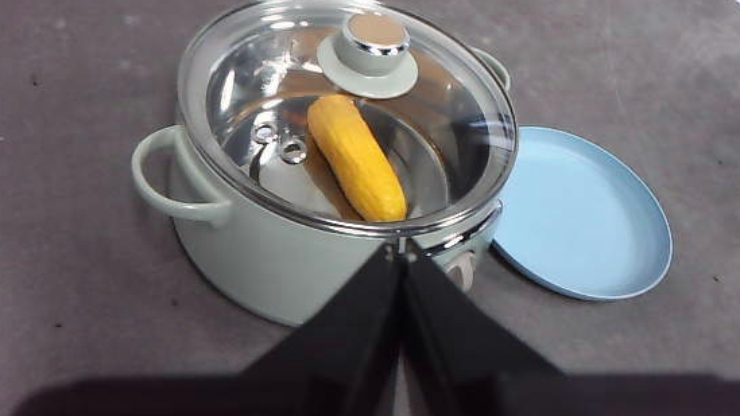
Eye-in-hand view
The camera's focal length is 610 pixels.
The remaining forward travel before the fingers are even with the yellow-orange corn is 30.5 centimetres.
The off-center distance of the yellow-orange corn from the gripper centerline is 3.3 centimetres to the left.
